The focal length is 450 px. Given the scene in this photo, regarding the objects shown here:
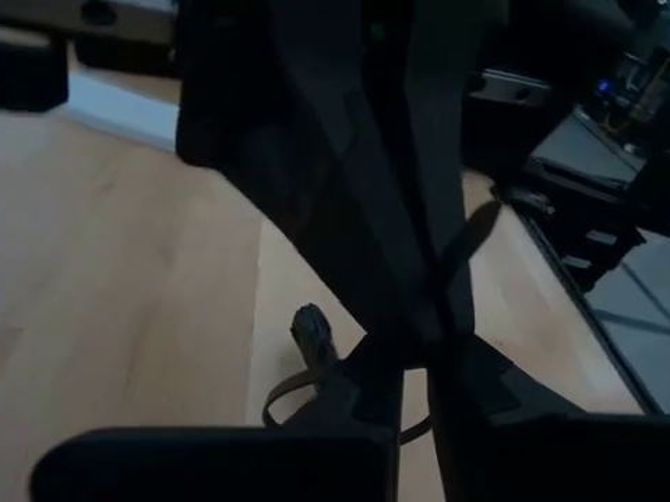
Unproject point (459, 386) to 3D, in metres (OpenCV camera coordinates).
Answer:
(0.020, 0.021, 0.069)

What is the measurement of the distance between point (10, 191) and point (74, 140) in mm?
64

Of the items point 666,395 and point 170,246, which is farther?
point 666,395

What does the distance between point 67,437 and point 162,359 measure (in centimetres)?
4.3

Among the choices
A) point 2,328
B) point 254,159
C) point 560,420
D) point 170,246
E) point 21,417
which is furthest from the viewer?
point 170,246

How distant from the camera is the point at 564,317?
0.327 meters

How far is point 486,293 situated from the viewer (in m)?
0.316

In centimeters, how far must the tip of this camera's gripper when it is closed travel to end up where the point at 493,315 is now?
21.0

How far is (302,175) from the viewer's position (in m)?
0.100

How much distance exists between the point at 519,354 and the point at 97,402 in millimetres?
228

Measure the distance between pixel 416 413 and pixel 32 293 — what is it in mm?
176

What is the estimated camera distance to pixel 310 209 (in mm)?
101

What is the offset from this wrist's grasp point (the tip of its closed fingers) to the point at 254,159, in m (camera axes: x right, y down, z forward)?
(-0.037, -0.043, 0.005)

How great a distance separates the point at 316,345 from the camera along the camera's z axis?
0.205 metres

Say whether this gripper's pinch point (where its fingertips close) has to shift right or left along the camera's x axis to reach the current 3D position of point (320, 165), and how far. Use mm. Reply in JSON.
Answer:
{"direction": "left", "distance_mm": 21}

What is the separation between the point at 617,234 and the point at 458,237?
0.584m

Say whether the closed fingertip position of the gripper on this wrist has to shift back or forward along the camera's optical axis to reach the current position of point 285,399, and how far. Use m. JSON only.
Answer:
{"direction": "forward", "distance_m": 0.087}

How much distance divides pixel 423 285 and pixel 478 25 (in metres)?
0.064

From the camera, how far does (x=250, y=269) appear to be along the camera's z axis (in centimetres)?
25.1

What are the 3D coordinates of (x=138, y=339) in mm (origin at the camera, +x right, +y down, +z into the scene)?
(-82, 37, 195)

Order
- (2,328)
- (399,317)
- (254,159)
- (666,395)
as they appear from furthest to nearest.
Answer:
1. (666,395)
2. (2,328)
3. (254,159)
4. (399,317)

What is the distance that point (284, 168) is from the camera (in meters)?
0.106

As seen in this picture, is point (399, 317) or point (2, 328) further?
point (2, 328)

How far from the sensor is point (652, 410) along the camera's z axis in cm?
27.6

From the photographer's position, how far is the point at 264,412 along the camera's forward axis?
7.29 inches

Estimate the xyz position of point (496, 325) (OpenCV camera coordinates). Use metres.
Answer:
(0.106, 0.049, 0.290)

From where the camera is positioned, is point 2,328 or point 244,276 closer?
point 2,328
